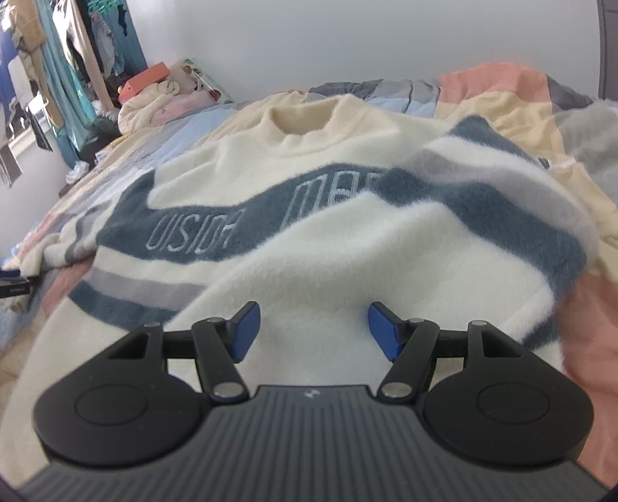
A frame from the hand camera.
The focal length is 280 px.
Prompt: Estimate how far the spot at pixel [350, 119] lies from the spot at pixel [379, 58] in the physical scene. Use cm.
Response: roughly 133.3 centimetres

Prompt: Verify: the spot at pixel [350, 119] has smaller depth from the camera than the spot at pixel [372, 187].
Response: no

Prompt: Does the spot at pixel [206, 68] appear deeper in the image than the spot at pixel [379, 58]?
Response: yes

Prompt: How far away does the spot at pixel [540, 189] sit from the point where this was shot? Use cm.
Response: roughly 14.8 centimetres

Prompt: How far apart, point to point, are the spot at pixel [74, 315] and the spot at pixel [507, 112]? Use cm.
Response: roughly 66.9 centimetres

